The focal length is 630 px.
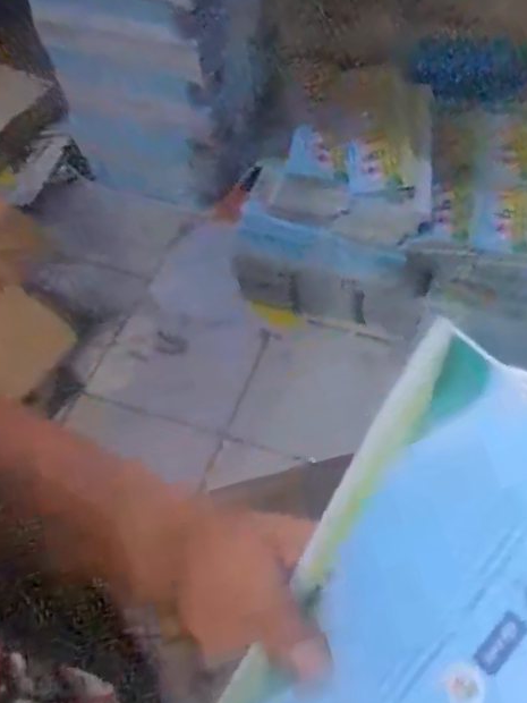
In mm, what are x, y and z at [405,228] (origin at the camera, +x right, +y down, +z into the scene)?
(254, -224, 1085)

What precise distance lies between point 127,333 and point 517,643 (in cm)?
126.5

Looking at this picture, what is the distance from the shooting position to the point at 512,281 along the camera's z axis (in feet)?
3.532

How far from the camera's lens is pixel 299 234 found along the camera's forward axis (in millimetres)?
1201

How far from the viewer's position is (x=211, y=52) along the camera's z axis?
1.269 m

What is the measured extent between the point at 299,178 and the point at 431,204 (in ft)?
0.756

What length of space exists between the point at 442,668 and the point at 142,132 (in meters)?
1.419

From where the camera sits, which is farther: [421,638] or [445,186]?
[445,186]

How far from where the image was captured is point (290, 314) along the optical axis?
1.369m

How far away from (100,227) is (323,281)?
0.572 m

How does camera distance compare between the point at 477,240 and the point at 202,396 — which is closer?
the point at 477,240

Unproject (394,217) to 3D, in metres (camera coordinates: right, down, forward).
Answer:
(0.231, -0.240, 1.066)

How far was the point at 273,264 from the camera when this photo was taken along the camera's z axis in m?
1.296

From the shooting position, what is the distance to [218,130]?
4.520 feet

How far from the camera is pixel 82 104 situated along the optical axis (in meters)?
1.436

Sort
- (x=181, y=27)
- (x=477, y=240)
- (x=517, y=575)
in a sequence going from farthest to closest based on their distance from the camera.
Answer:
(x=181, y=27) > (x=477, y=240) > (x=517, y=575)

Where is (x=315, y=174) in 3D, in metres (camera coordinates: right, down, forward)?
(0.092, -0.307, 1.048)

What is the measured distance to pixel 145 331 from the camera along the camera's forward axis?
4.682 feet

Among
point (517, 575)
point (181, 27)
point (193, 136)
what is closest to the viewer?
point (517, 575)

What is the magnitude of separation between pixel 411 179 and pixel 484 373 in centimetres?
83.6

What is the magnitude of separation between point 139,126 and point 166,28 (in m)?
0.259

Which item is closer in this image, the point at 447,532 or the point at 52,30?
the point at 447,532

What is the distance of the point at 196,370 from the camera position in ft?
4.767
